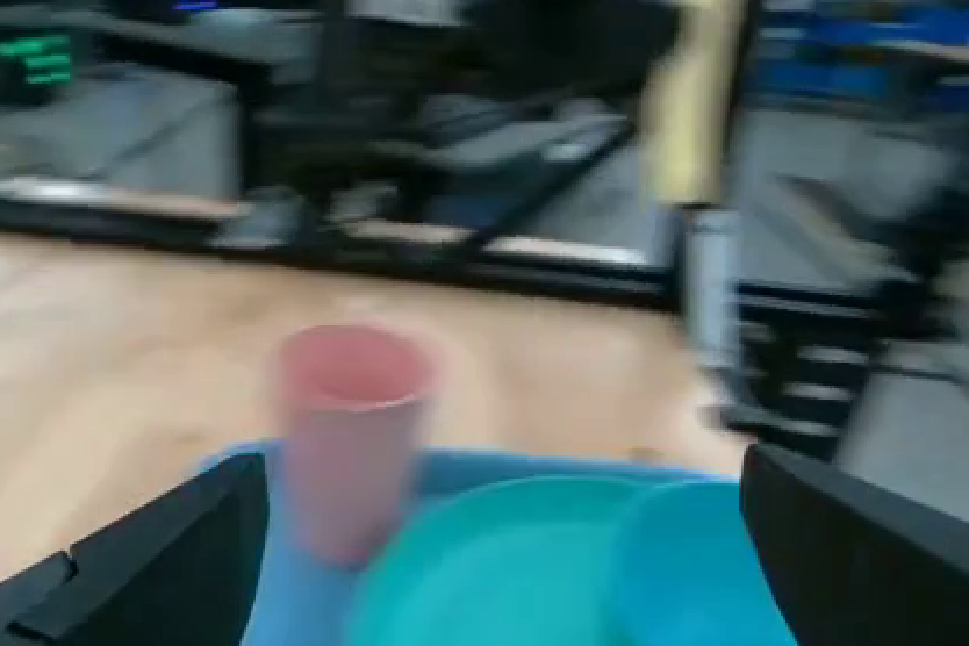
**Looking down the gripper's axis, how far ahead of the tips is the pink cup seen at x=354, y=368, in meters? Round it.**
Approx. 0.26 meters.

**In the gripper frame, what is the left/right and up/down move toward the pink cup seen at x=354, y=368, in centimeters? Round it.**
Shift 5 centimeters left and 9 centimeters down.

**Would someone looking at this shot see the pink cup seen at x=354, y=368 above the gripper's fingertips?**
Yes.

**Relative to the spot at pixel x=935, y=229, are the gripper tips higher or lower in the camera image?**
In the camera image, the gripper tips appear lower than the spot at pixel x=935, y=229.

